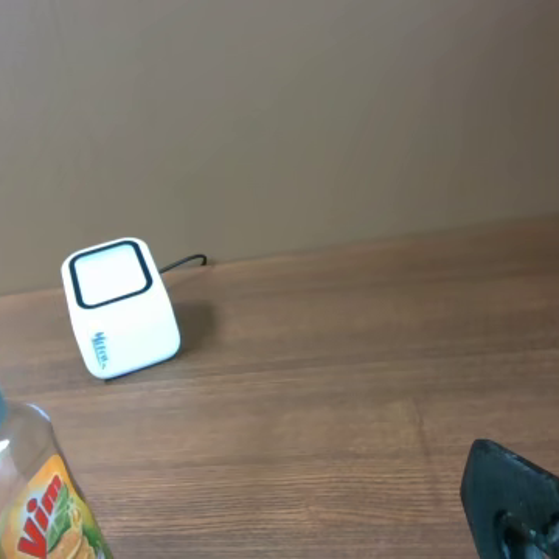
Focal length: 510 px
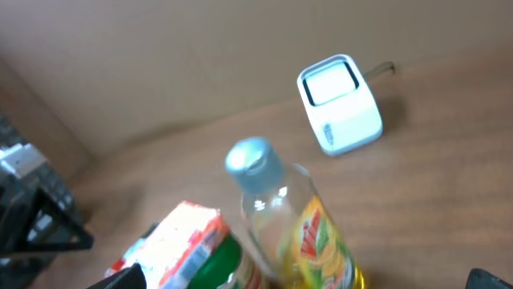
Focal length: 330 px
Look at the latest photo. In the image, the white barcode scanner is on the right.
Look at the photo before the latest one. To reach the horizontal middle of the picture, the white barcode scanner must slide right.
